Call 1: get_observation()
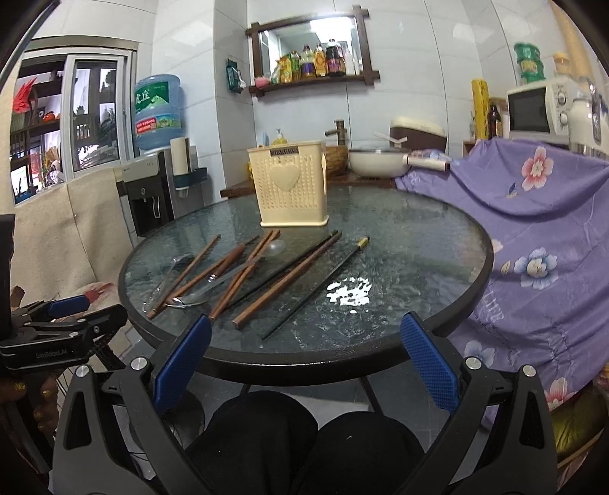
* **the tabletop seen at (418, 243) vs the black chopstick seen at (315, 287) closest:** The black chopstick
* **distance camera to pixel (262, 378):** 16.6cm
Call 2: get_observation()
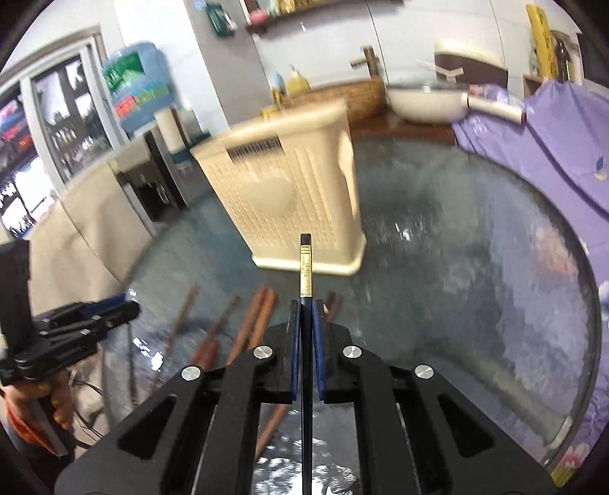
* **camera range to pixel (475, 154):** 37.5cm
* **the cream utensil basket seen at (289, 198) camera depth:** 20.1cm
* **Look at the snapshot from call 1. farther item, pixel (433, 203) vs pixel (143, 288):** Pixel (433, 203)
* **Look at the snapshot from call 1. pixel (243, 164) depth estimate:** 126.6cm
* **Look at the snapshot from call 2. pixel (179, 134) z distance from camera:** 69.0cm
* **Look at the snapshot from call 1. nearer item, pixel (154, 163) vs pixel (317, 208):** Pixel (317, 208)
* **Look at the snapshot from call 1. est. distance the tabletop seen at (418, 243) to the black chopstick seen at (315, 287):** 19.1cm
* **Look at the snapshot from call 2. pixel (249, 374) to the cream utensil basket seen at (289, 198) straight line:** 16.0cm
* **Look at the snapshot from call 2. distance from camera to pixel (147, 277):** 35.2cm
